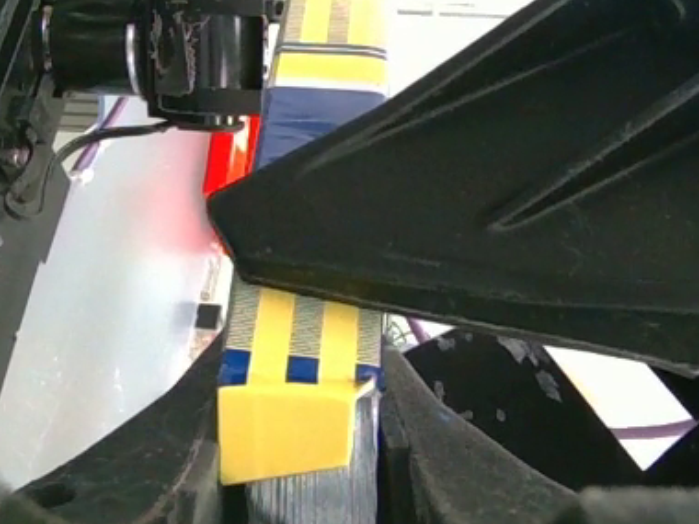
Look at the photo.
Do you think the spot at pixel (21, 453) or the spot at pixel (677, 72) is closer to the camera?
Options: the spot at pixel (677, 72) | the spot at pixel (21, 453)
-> the spot at pixel (677, 72)
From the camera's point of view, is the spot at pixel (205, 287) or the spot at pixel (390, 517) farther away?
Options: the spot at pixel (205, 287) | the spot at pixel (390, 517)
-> the spot at pixel (205, 287)
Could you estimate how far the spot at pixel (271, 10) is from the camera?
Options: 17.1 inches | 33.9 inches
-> 17.1 inches
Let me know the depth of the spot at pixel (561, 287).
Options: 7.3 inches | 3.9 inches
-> 3.9 inches
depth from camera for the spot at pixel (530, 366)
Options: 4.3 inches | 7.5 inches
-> 7.5 inches
